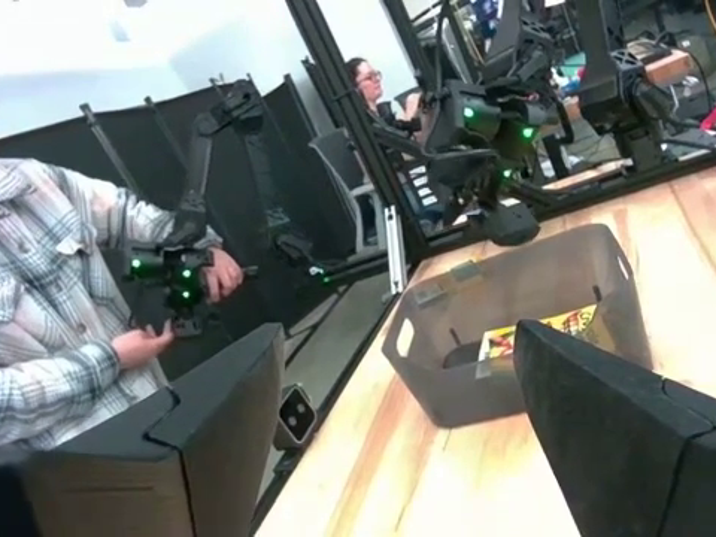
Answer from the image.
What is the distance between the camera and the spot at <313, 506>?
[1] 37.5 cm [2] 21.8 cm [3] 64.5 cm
1
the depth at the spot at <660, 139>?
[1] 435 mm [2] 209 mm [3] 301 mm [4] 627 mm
4
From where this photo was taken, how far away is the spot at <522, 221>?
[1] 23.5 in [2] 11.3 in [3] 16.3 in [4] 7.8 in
1
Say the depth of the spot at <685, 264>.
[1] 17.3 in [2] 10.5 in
1
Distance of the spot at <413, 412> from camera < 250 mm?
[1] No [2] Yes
1
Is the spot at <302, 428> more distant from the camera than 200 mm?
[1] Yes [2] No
1
